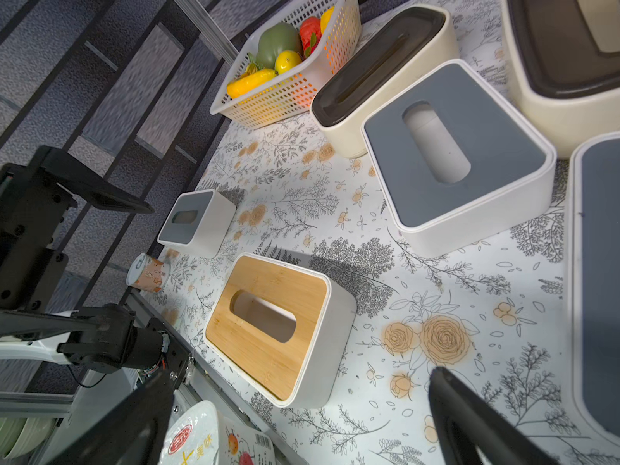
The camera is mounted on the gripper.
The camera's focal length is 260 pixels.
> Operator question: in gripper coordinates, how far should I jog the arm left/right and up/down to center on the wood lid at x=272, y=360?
2.8 centimeters to the left / 13.5 centimeters down.
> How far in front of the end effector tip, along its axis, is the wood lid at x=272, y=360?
About 11.9 centimeters.
